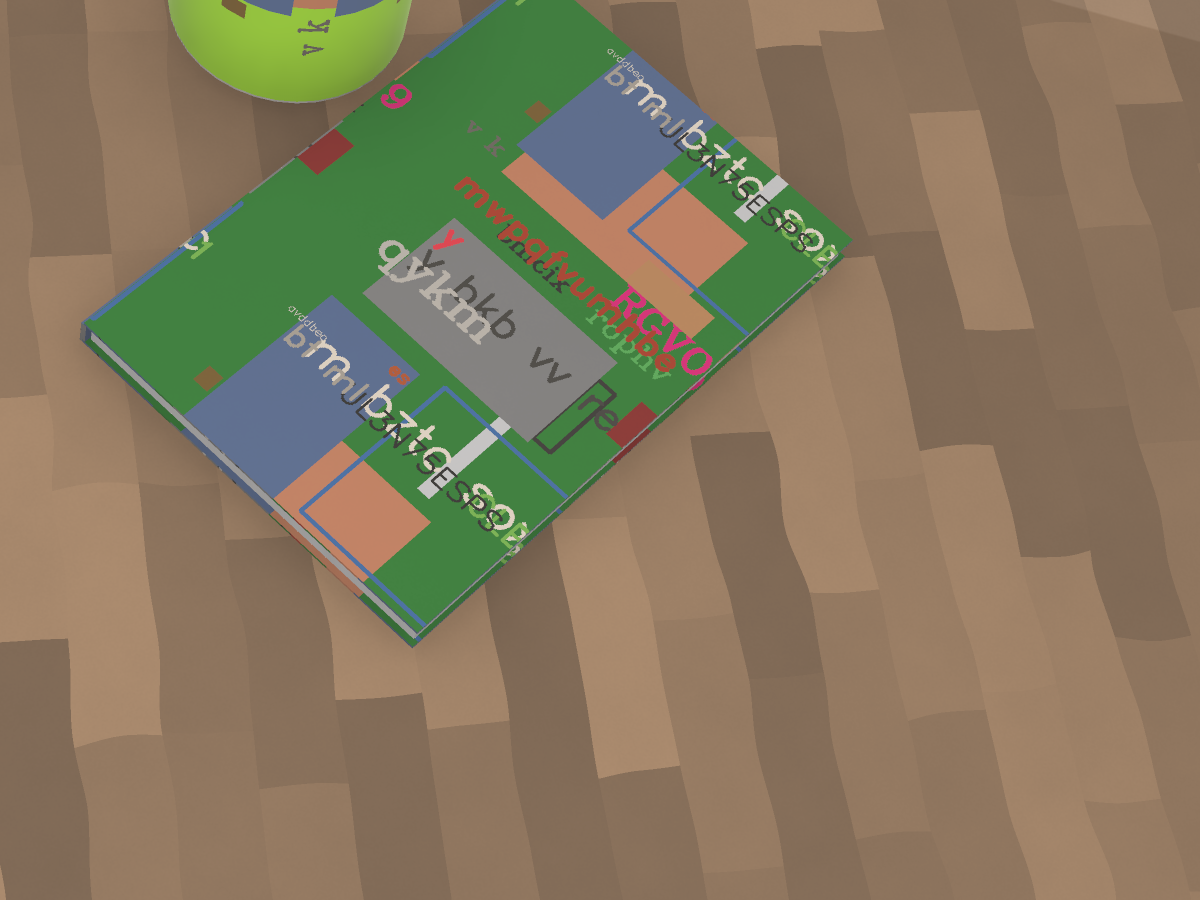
Input: So how far away from us is point x=631, y=59 in this picture? Measure in millimeters. Reply in plain English.
Output: Close to 976mm.
Input: Is point x=191, y=297 more than 400mm from where the picture was taken? True or false?
Output: True.
Input: Does point x=273, y=591 fall at a range of less than 1900mm from the camera? True or false?
Output: True.
